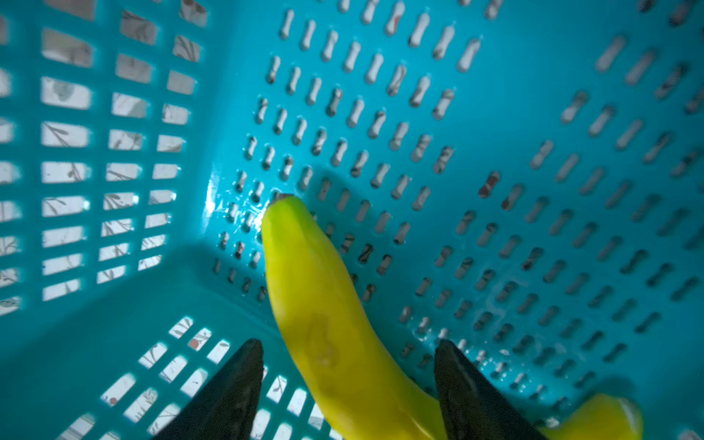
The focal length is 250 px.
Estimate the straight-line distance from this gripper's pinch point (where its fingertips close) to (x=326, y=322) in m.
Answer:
0.020

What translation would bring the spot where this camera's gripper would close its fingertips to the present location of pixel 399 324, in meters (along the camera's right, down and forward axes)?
(0.024, -0.004, 0.016)

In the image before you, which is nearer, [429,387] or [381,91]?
[381,91]

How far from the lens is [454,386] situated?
7.3 cm

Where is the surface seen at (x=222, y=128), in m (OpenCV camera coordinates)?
(-0.054, -0.034, 0.105)

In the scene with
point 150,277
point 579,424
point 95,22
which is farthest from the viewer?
point 150,277

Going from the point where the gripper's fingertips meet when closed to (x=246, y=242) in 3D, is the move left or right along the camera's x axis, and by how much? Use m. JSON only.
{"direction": "left", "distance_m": 0.048}

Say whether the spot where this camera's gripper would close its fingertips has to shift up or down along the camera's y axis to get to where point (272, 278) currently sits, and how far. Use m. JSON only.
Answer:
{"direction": "up", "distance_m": 0.029}

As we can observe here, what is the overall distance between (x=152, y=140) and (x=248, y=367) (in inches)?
3.17

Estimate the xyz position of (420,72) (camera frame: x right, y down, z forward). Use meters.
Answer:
(0.024, -0.045, 0.083)

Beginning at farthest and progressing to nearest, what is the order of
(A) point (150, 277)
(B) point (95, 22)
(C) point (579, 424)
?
1. (A) point (150, 277)
2. (C) point (579, 424)
3. (B) point (95, 22)

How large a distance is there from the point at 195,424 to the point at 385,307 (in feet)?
0.244

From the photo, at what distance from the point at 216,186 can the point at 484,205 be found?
11.4 centimetres

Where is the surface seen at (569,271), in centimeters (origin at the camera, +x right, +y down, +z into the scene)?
(8.0, 2.0, 9.0)

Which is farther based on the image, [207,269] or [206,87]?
[207,269]

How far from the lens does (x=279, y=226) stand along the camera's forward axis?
8.6 centimetres

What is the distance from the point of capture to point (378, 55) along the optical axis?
85 mm

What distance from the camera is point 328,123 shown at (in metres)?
0.094

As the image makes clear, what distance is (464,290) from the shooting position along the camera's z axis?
0.328 feet

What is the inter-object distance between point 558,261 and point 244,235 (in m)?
0.129

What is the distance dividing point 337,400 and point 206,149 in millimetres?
107

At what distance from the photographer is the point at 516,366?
104 mm

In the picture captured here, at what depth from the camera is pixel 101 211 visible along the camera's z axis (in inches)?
3.38

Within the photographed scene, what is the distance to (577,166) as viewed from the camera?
8.1cm

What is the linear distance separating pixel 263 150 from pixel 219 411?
8.3cm

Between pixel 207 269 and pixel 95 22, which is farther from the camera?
pixel 207 269

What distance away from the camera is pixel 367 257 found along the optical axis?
0.106m
